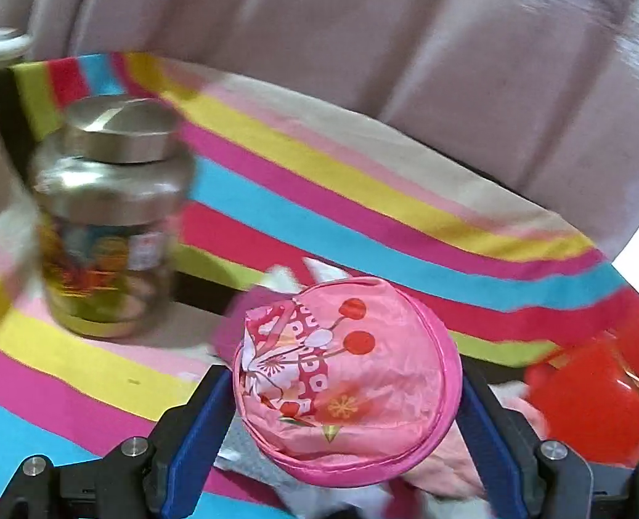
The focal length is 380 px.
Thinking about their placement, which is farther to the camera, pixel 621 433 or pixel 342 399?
pixel 621 433

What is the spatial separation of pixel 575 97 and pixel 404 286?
17.16 inches

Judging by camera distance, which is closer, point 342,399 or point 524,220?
point 342,399

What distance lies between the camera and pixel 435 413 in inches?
3.54

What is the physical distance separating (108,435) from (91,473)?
19.2 cm

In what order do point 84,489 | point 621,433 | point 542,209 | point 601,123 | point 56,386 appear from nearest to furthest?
1. point 84,489
2. point 621,433
3. point 56,386
4. point 601,123
5. point 542,209

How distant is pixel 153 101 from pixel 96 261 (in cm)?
12.7

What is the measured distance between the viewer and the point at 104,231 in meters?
0.227

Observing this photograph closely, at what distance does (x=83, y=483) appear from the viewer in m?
0.063

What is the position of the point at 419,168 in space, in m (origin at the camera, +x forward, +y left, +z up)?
(0.567, -0.154, 0.143)

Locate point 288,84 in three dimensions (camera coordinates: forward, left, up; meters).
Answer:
(0.527, 0.050, 0.261)

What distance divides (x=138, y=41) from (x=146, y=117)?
1.116 feet

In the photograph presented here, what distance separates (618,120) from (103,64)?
0.791 metres

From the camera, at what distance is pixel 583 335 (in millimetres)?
498

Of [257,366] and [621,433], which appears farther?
[621,433]

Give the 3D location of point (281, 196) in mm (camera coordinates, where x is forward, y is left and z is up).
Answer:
(520, 52, 87)

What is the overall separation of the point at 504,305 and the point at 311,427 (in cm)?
53.8

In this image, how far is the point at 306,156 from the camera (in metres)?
0.540

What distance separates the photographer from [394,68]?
51.2 cm

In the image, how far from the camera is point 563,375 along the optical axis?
0.250 metres

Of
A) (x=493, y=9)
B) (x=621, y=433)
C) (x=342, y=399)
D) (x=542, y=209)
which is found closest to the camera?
(x=342, y=399)

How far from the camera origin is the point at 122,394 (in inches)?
9.77

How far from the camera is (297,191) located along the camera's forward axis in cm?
53.0
